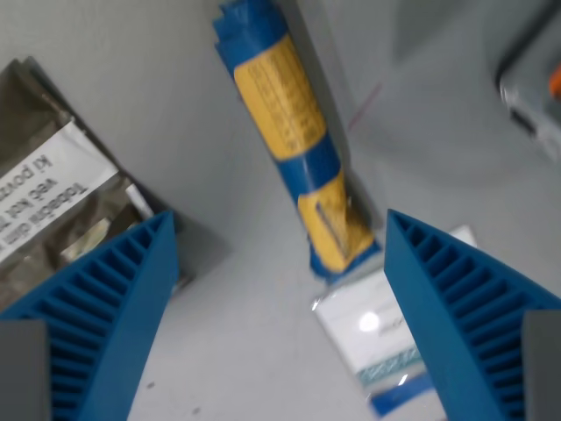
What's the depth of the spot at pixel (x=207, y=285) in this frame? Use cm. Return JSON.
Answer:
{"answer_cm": 32.6}
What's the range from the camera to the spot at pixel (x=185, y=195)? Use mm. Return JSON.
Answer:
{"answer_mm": 303}
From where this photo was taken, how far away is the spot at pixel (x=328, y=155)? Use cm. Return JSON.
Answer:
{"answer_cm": 26.7}
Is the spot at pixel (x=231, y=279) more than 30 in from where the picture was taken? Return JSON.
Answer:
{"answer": false}
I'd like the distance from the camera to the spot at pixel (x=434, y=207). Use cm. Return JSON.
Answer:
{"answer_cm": 30.8}
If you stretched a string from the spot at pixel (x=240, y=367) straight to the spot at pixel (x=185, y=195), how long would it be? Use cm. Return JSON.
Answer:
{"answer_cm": 12.3}
